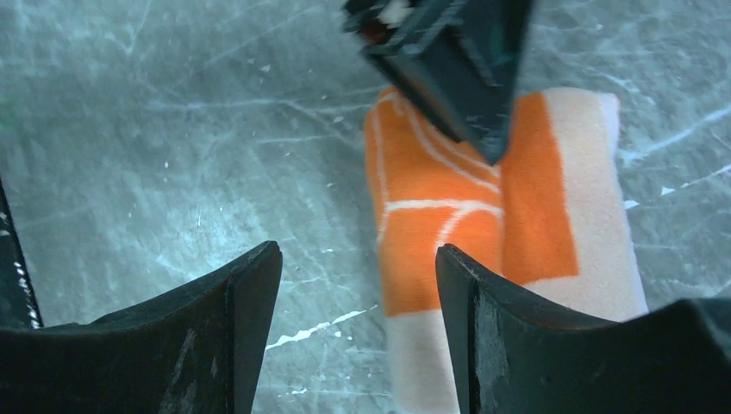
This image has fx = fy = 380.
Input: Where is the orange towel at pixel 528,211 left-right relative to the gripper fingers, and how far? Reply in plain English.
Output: For the orange towel at pixel 528,211: 10.8 centimeters right.
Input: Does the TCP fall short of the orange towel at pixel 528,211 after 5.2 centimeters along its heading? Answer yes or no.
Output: yes
